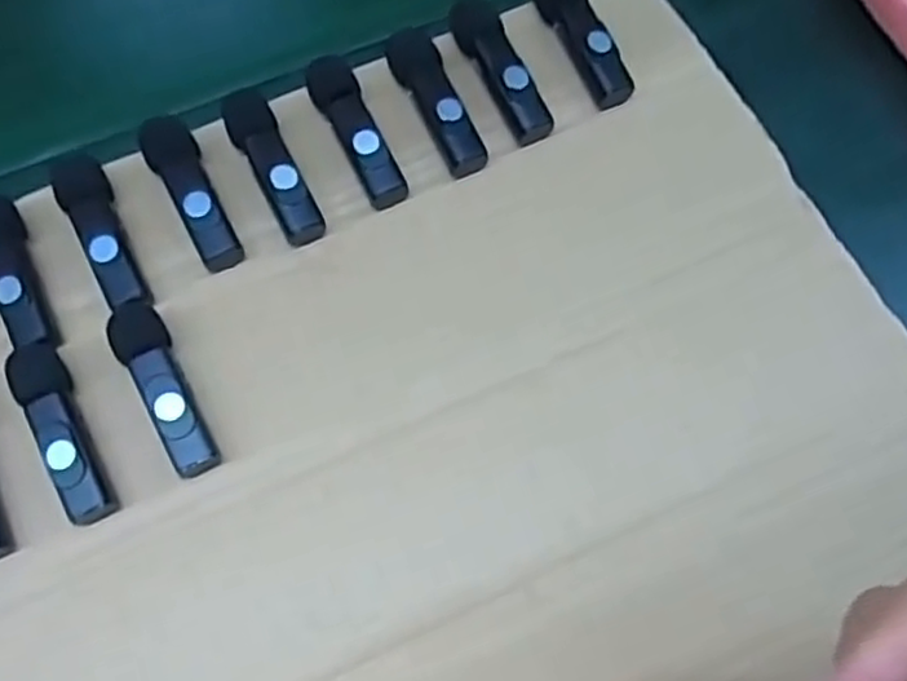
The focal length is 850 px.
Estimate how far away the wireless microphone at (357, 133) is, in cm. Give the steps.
Edge pixels: (317, 59), (395, 204)
True size across the view ≈ 6.4 cm
Size in pixels = √((395 - 317)² + (204 - 59)²) = 165 px
Depth = focal length · true size / size in pixels = 850 · 6.4 / 165 = 33.0 cm
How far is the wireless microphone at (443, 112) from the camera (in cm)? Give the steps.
Edge pixels: (400, 32), (471, 174)
True size across the view ≈ 6.3 cm
Size in pixels = √((471 - 400)² + (174 - 32)²) = 159 px
Depth = focal length · true size / size in pixels = 850 · 6.3 / 159 = 33.7 cm
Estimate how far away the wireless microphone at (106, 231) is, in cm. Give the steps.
Edge pixels: (67, 156), (139, 302)
True size across the view ≈ 6.1 cm
Size in pixels = √((139 - 67)² + (302 - 156)²) = 163 px
Depth = focal length · true size / size in pixels = 850 · 6.1 / 163 = 31.8 cm
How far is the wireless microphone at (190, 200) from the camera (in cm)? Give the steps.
Edge pixels: (154, 118), (229, 268)
True size across the view ≈ 6.4 cm
Size in pixels = √((229 - 154)² + (268 - 118)²) = 168 px
Depth = focal length · true size / size in pixels = 850 · 6.4 / 168 = 32.4 cm
